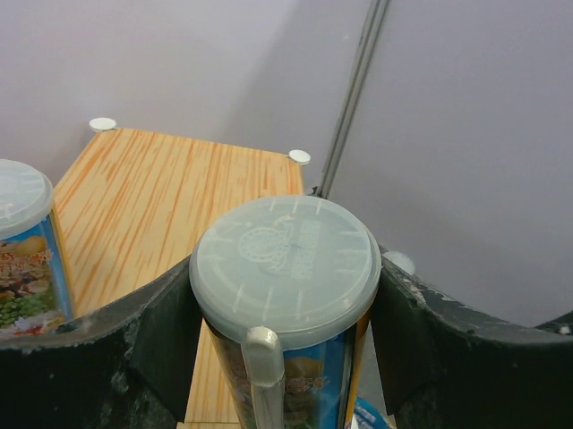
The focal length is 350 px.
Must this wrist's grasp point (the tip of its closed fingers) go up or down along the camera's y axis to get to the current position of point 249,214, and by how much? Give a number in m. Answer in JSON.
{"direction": "up", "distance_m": 0.019}

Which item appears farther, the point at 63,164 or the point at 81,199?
the point at 63,164

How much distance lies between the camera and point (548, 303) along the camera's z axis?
0.70 m

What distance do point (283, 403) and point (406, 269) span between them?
699mm

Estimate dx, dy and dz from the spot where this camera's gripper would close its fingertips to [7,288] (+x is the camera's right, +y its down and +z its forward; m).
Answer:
(-0.169, 0.026, 0.058)

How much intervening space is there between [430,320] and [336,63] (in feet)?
2.73

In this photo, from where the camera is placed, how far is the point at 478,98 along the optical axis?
699 millimetres

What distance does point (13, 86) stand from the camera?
462mm

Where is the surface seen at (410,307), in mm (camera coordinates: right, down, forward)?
(30, 23, 87)

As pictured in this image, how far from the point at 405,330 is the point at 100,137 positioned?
526 millimetres

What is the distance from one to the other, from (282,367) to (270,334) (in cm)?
1.5

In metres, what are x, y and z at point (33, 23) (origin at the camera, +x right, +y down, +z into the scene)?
(-0.328, -0.242, 0.439)

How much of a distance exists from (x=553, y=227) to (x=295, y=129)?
57.9cm

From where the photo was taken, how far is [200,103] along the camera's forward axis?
648 mm

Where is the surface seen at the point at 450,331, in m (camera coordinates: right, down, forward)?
(0.031, 0.023, 0.067)

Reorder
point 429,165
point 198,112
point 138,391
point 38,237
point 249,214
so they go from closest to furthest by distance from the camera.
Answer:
1. point 138,391
2. point 249,214
3. point 38,237
4. point 198,112
5. point 429,165

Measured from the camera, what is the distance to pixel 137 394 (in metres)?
0.08

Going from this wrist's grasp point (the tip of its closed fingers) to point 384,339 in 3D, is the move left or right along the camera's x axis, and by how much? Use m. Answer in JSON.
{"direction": "right", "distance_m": 0.032}

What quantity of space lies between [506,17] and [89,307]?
0.79m

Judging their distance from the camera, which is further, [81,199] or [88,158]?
[88,158]

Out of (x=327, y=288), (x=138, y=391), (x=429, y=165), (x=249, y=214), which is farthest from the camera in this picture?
(x=429, y=165)

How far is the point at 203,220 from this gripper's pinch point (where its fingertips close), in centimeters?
28.8

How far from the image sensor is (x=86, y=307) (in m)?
0.31

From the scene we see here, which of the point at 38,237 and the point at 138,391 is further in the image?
the point at 38,237

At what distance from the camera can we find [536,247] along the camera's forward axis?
0.69 meters

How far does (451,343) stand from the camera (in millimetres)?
64

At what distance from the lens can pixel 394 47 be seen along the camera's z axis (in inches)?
31.78
